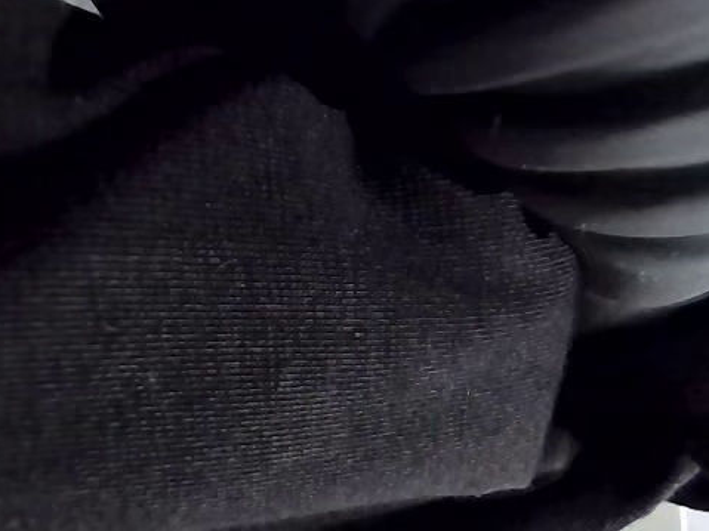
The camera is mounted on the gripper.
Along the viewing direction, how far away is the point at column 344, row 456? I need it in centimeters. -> 6.0
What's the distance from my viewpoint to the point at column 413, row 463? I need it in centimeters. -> 6.6
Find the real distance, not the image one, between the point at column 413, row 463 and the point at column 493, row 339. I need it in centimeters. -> 2.2
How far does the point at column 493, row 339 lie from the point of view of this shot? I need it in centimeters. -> 6.6
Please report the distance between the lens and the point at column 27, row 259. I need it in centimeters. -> 4.9
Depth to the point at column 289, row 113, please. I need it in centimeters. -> 6.0
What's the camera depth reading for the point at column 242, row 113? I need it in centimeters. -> 5.8
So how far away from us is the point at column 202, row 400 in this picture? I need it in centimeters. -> 5.4
